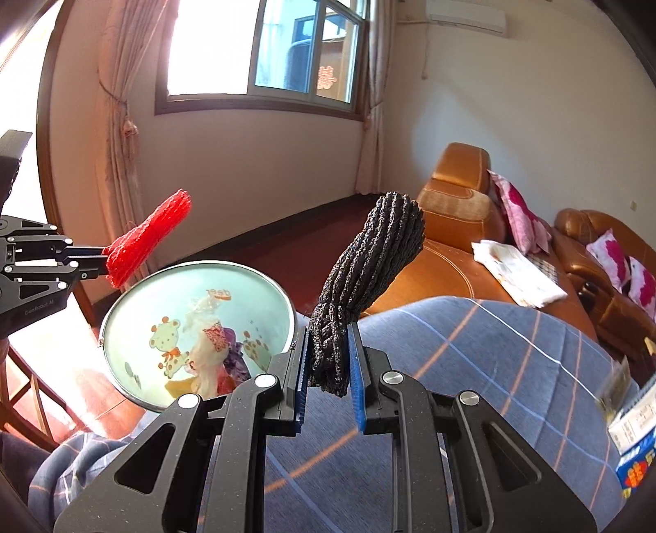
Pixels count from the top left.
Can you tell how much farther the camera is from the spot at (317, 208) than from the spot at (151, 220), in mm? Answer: Roughly 1853 millimetres.
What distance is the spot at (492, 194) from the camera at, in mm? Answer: Roughly 1058 millimetres.
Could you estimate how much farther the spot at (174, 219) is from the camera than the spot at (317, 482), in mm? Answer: Roughly 92 millimetres.
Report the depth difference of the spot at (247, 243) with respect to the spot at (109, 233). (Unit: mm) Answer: Roughly 829 millimetres.
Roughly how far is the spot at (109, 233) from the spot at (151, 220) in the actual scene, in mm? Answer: Roughly 885 millimetres.
